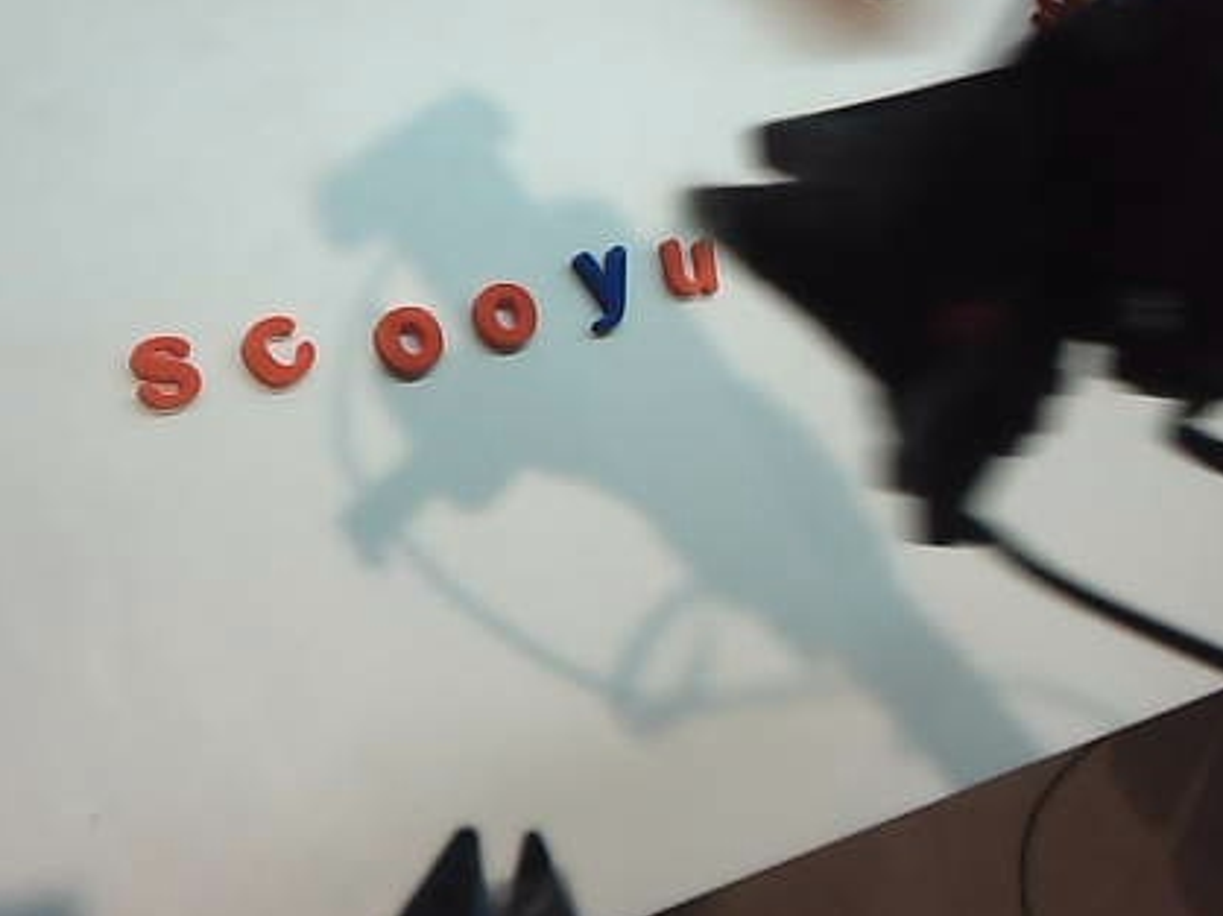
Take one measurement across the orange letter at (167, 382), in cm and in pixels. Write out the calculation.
Actual size ≈ 2.5 cm
Opposite edges: (154, 336), (176, 409)
Size in pixels = √((176 − 154)² + (409 − 336)²) = 76 px
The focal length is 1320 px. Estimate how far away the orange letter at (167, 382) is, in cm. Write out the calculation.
Distance from the camera = focal length × actual size / size in pixels = 1320 × 2.5 / 76 = 43.4 cm
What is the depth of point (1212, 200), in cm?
23.4
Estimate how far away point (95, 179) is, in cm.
44.9
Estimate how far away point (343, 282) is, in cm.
47.7
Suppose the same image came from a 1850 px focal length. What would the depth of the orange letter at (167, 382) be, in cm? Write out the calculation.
Distance from the camera = focal length × actual size / size in pixels = 1850 × 2.5 / 76 = 60.9 cm
